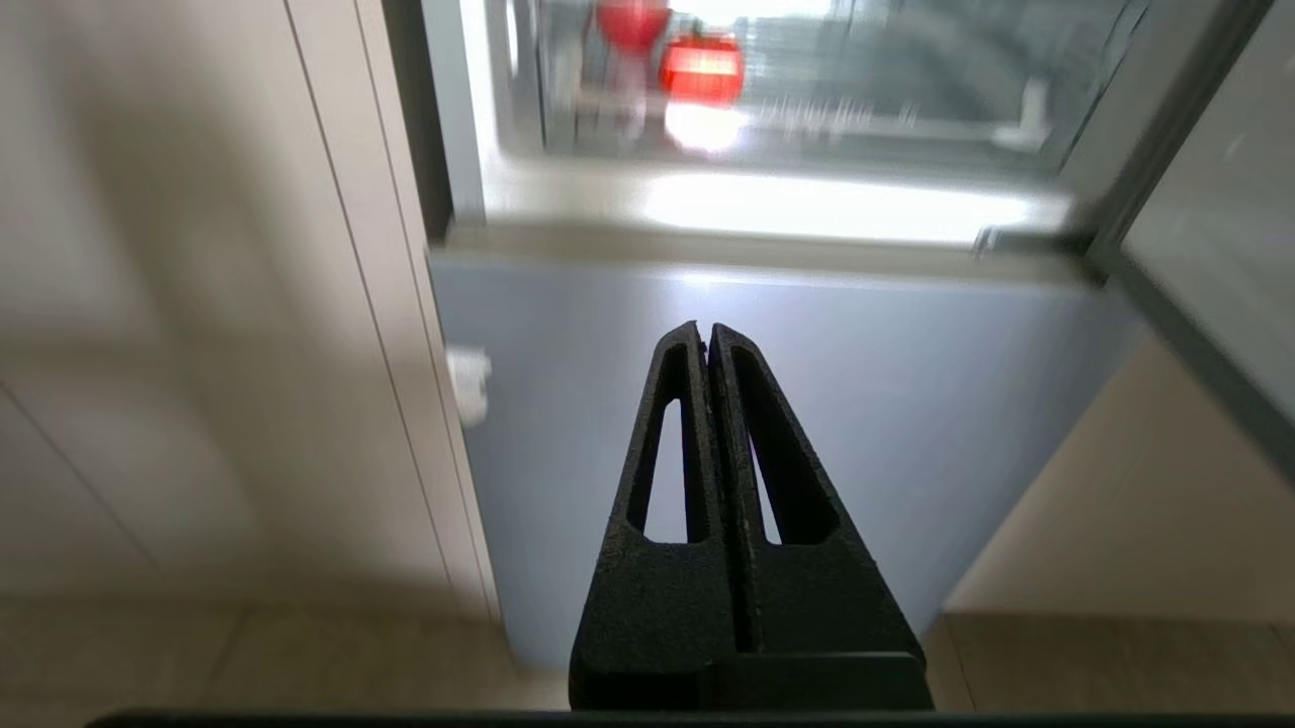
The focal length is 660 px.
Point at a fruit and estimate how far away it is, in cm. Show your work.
Pixel: (701, 68)
Edges: (660, 67), (744, 70)
Span in pixels = √((744 − 660)² + (70 − 67)²) = 84 px
Real span ≈ 7.3 cm
Depth = focal length × real span / span in pixels = 660 × 7.3 / 84 = 57.4 cm
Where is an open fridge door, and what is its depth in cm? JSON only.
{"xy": [1213, 252], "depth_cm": 43.4}
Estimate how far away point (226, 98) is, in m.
0.53
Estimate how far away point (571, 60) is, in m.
0.54
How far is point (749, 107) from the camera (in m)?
0.58
